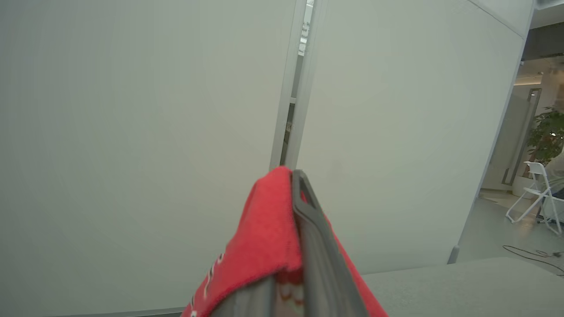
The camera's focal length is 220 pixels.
distance from camera to the spot at x=519, y=223 (inches): 91.1
distant one of the spot at x=504, y=197, the spot at x=63, y=39: spot at x=504, y=197
3D dist the spot at x=63, y=39 to the spot at x=519, y=223 (inches): 150.5
the spot at x=65, y=116 to the spot at x=63, y=135 straight line (inches): 1.8
depth at the spot at x=65, y=116 (inches): 18.3
the spot at x=332, y=65 depth (from camera) (inches): 25.0
more distant: the spot at x=63, y=135 or the spot at x=510, y=209: spot at x=510, y=209
the spot at x=332, y=65 distance from the spot at x=504, y=197 (inches): 165.3
